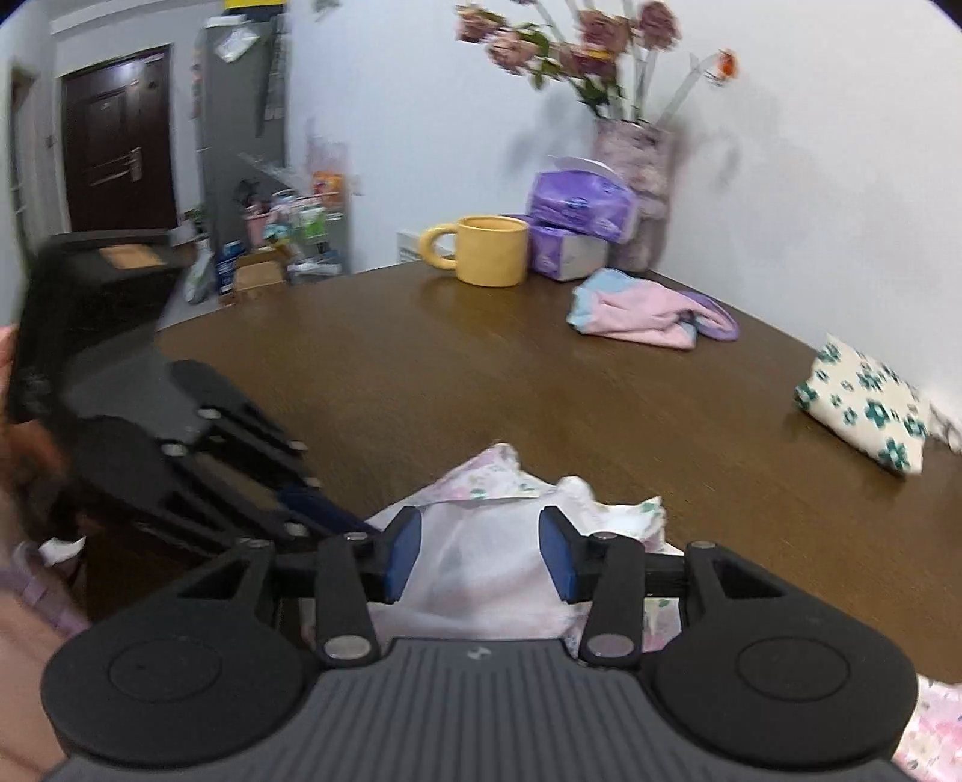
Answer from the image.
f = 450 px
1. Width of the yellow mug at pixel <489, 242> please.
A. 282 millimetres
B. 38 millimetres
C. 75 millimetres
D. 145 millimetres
D
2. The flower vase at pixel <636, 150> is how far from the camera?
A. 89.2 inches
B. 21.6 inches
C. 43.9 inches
B
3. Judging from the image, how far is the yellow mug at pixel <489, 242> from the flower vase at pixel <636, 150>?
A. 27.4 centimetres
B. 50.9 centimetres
A
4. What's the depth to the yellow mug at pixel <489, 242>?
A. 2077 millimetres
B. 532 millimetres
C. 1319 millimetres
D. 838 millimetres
B
